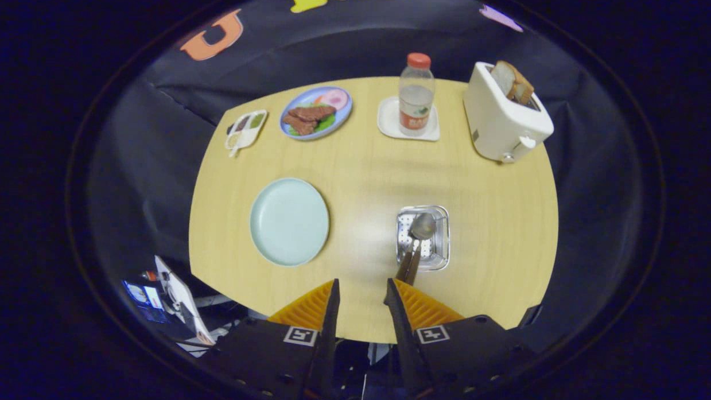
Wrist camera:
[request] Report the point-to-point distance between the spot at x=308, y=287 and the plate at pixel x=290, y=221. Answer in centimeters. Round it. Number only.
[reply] 17
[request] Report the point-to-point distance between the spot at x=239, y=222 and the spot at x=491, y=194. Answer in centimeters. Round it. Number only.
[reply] 62
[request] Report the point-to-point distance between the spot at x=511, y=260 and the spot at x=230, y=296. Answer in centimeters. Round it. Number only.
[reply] 75
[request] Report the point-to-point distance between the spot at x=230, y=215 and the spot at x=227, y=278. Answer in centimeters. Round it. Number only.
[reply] 22
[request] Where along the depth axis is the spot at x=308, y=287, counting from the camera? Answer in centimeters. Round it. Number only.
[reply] 35
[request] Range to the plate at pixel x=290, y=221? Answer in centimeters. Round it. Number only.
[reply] 39
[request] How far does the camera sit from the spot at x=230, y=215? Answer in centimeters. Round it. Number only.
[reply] 45
